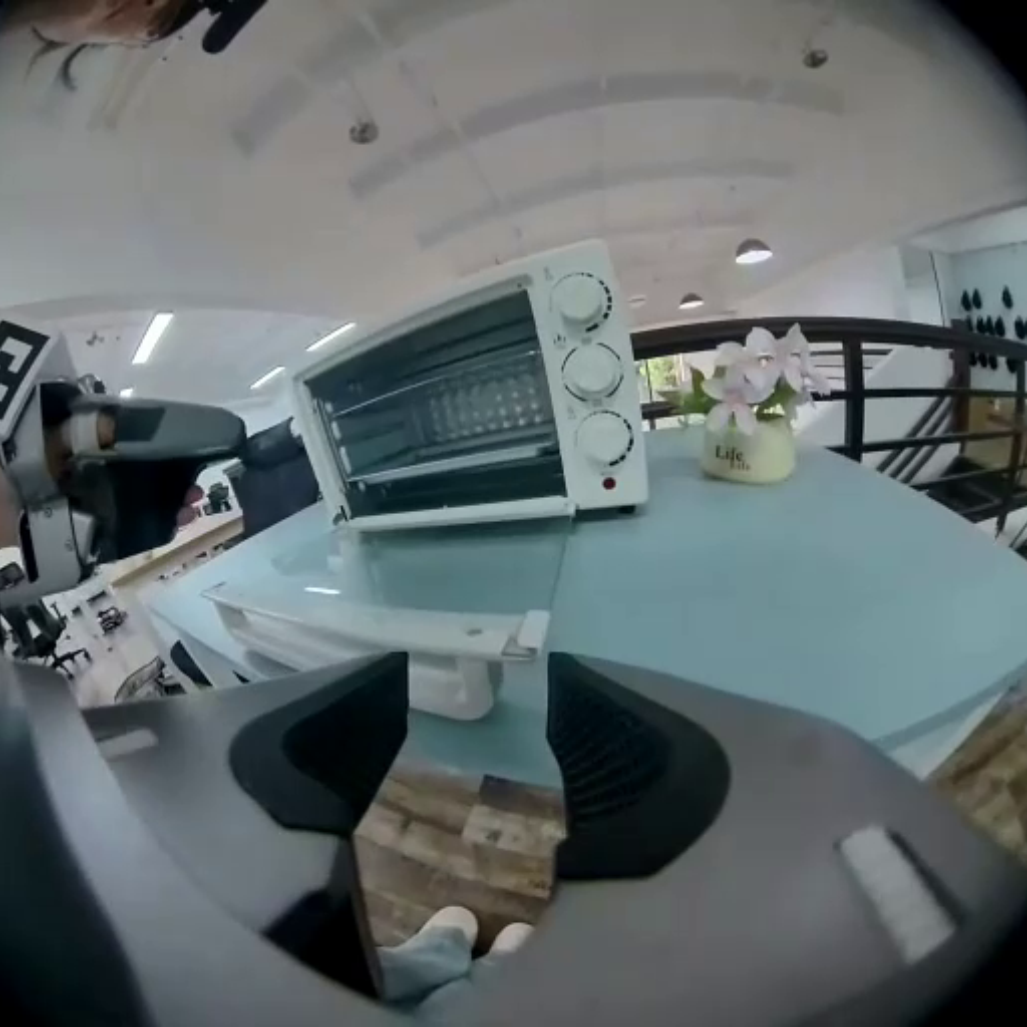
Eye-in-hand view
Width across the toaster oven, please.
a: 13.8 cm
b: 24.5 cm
b
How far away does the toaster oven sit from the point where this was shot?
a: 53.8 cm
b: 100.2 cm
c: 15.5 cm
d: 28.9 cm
a
